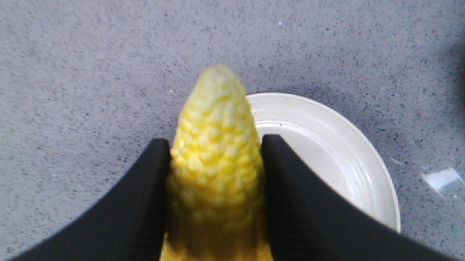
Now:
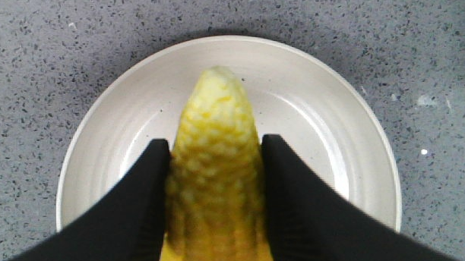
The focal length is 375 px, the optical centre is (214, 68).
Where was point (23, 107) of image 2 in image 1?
[138, 144]
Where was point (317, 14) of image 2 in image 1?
[329, 82]
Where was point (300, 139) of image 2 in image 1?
[323, 166]
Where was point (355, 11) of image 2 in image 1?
[356, 80]
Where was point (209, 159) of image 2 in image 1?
moved
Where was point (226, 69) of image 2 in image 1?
moved
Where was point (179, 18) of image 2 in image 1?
hidden
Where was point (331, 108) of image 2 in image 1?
[343, 142]
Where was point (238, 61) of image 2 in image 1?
[276, 110]
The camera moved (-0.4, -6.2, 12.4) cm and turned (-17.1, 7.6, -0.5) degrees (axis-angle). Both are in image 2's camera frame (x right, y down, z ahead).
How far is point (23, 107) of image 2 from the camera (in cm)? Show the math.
Same point in image 1: (138, 144)
Lens distortion: small
Corrected for the turn = (138, 144) rotated by (17.1, -7.6, 0.5) degrees = (86, 31)
Disparity in y = 31 - 107 = -76 px
Pixels from centre = 31 - 68 = -37 px
Depth = (focal length * move down - pixels from centre * move ahead) / disparity = (375 * (-6.2) - (-37) * 12.4) / (-76) = (-2325 - (-458.8)) / (-76) = -1866.2 / (-76) = 24.6 cm
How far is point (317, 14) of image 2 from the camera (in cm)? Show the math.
Same point in image 1: (329, 82)
Lens distortion: small
Corrected for the turn = (329, 82) rotated by (17.1, -7.6, 0.5) degrees = (279, -30)
Disparity in y = -30 - 14 = -44 px
Pixels from centre = -30 - 68 = -98 px
Depth = (focal length * move down - pixels from centre * move ahead) / disparity = (375 * (-6.2) - (-98) * 12.4) / (-44) = (-2325 - (-1215.2)) / (-44) = -1109.8 / (-44) = 25.2 cm
